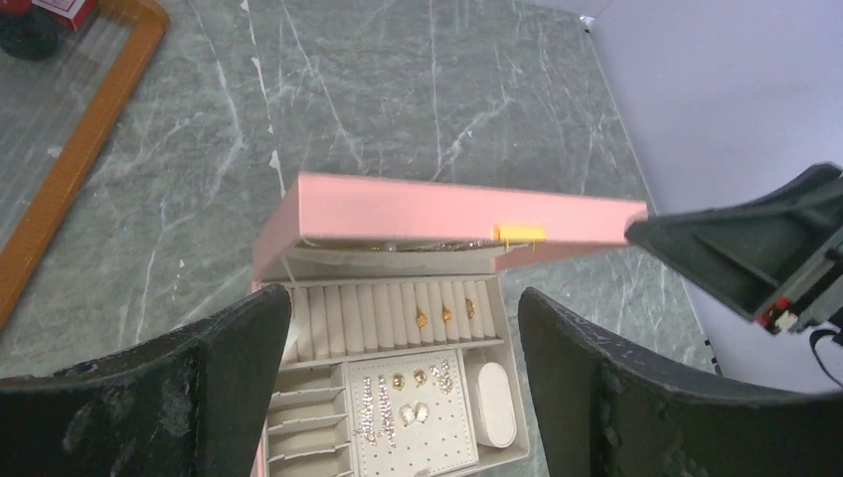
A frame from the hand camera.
Operator: Exercise: find the lateral displacement from the fingertips to the lid at 355,226.
Robot: 2.7 cm to the left
Operator: What's the fingertip-to-target distance if the target is the pink box at 405,262?
Robot: 20.3 cm
Operator: Does the TCP fall short of the lid at 355,226 after 3 cm along its heading? Yes or no?
Robot: yes
